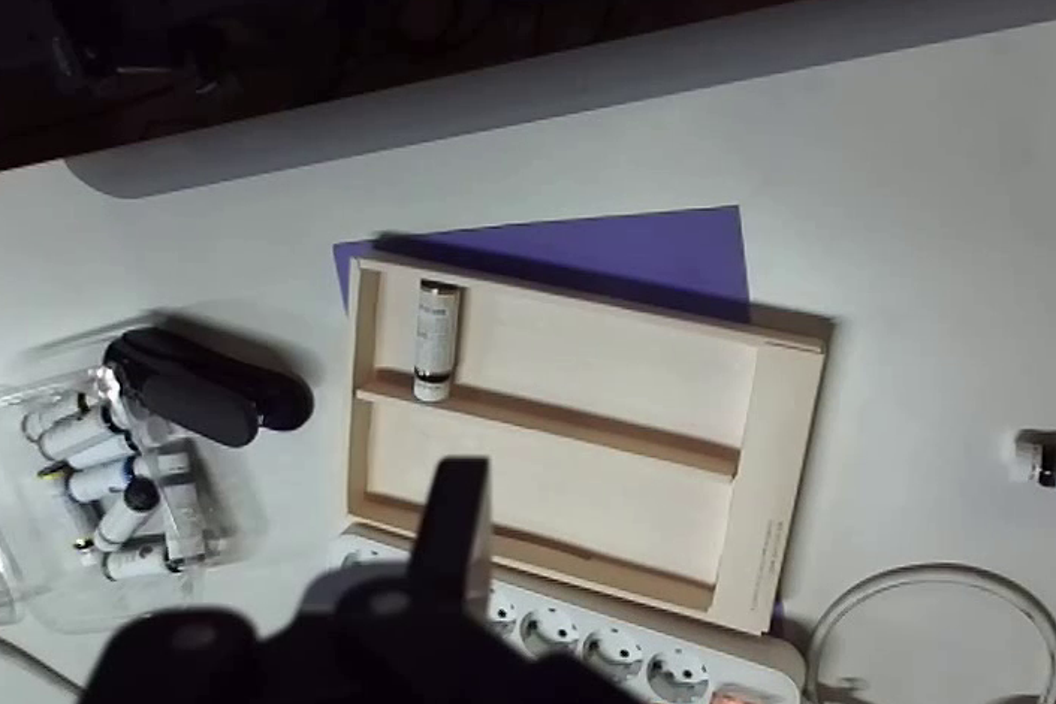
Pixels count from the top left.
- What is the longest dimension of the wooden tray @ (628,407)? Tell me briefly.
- Somewhere around 28.3 cm.
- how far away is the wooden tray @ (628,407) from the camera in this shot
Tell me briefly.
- It's roughly 66.5 cm from the lens.
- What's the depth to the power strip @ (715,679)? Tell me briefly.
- Somewhere near 66.9 cm.
